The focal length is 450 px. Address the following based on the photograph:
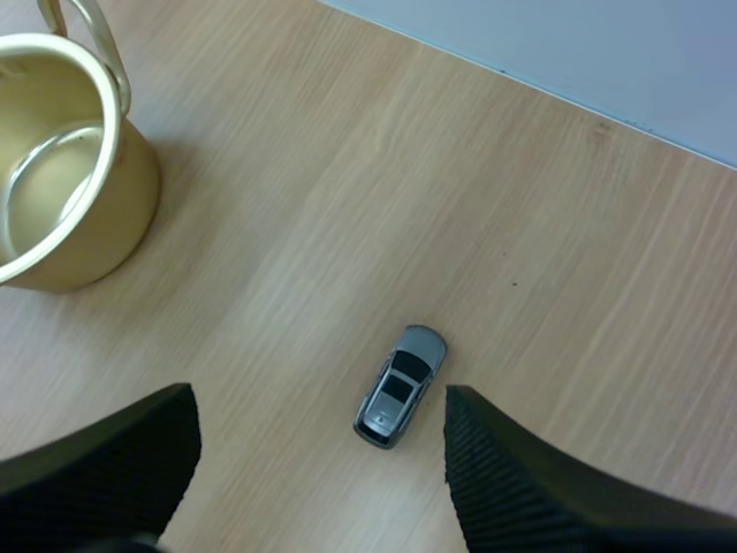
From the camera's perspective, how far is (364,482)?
0.24 m

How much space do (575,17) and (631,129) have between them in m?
0.08

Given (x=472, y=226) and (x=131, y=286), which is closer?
(x=472, y=226)

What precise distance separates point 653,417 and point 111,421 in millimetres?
239

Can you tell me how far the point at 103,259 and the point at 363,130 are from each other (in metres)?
0.18

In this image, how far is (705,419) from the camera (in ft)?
0.71

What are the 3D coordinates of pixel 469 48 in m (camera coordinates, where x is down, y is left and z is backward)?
(-0.151, -0.064, -0.288)

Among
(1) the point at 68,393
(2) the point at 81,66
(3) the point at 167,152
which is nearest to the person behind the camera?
(2) the point at 81,66

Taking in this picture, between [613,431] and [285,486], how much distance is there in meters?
0.17

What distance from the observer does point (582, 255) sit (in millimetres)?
249

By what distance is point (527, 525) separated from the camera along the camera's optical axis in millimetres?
69

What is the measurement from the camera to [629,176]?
0.26 m

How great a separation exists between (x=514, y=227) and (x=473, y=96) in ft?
0.31

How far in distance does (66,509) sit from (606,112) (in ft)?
1.00

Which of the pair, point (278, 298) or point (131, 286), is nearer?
point (278, 298)

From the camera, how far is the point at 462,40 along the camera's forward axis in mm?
284

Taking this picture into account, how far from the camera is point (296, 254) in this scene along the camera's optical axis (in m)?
0.28

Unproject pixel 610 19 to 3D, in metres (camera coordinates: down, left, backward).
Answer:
(-0.126, -0.115, -0.212)

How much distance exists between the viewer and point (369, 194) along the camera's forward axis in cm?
28.2

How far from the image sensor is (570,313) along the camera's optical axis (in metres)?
0.24

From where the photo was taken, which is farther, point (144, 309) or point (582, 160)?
point (144, 309)

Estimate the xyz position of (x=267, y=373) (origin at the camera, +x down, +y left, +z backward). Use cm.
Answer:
(5.5, 6.1, -26.3)

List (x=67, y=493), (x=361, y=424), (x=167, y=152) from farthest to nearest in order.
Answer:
(x=167, y=152) > (x=361, y=424) > (x=67, y=493)
